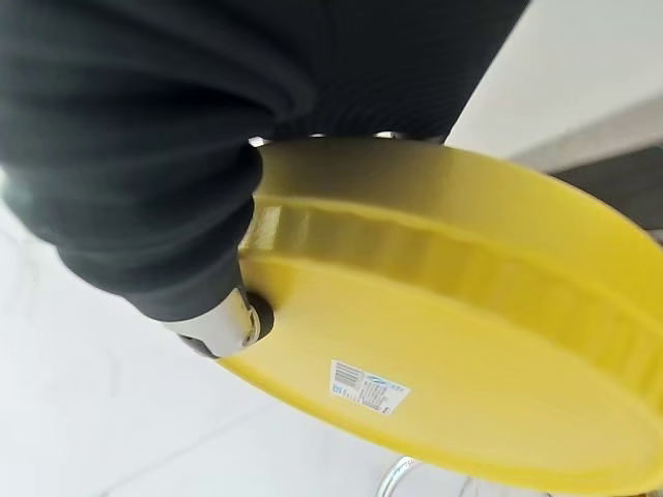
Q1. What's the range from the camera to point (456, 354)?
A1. It's about 129 millimetres away.

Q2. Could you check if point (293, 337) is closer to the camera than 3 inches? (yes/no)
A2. No.

